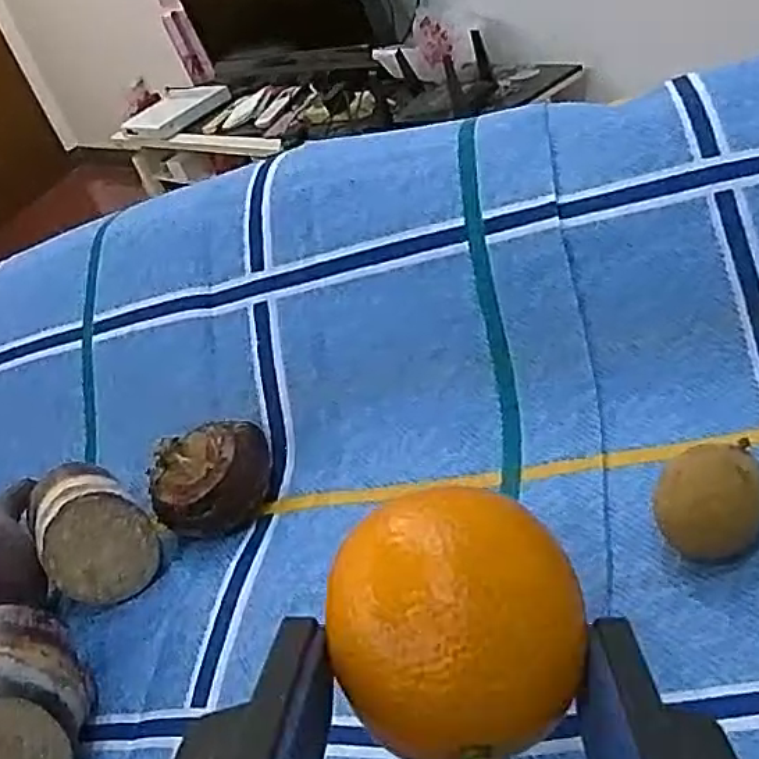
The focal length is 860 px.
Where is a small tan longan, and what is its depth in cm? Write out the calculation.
Pixel: (711, 502)
Edges: (712, 441), (712, 565)
Size in pixels = 565 - 441 = 124 px
Real size ≈ 2.8 cm
Distance = focal length * real size / size in pixels = 860 * 2.8 / 124 = 19.4 cm
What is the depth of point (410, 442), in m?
0.259
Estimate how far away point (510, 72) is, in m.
1.551
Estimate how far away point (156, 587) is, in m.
0.253
